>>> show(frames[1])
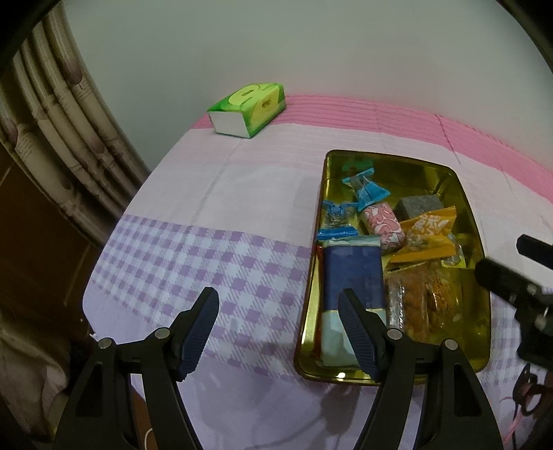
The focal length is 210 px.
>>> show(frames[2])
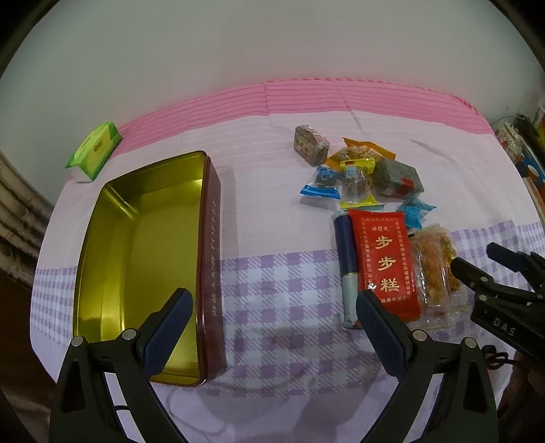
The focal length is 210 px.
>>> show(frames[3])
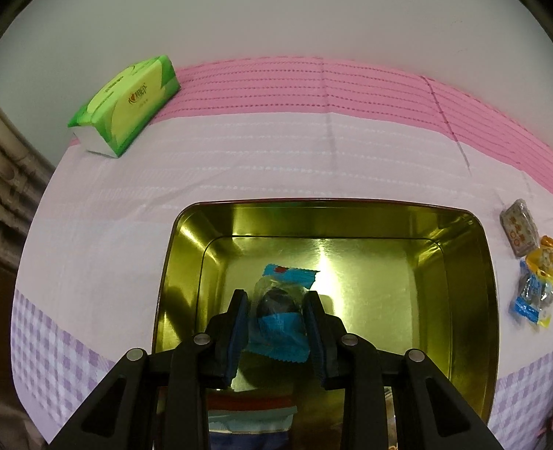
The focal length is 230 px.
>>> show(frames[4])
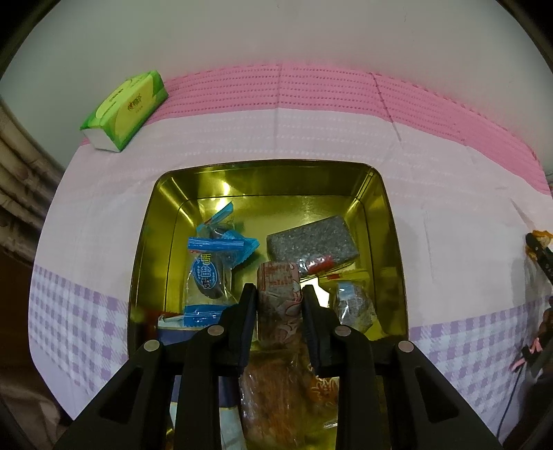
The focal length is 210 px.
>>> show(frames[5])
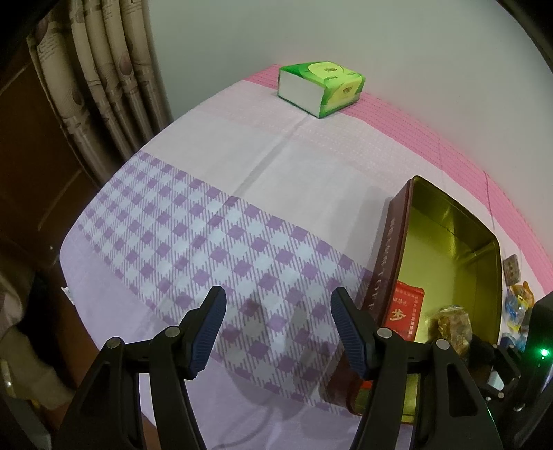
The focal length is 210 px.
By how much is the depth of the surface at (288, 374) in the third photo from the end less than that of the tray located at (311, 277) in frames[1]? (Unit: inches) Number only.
2.2
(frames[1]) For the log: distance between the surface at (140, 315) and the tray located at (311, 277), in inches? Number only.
8.3
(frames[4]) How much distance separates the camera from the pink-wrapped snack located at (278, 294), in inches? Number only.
4.2
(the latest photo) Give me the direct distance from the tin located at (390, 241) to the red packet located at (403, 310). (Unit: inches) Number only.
2.6
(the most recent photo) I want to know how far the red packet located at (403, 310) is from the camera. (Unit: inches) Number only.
6.3
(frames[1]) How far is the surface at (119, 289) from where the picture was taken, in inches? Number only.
9.1
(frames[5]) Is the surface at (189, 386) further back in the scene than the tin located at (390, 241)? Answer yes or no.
no
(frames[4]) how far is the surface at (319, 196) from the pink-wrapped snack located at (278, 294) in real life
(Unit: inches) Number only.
4.2
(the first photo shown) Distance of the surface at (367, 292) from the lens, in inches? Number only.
6.2
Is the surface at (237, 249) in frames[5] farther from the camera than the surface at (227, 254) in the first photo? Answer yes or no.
no
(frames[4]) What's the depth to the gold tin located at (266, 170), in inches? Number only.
5.9
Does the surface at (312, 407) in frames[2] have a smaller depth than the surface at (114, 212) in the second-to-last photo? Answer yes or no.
yes
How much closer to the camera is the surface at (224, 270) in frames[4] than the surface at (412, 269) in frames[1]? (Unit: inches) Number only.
1.2
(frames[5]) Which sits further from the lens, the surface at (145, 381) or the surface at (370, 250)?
surface at (370, 250)
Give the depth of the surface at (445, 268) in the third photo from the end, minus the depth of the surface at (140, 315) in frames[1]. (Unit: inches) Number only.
-3.2
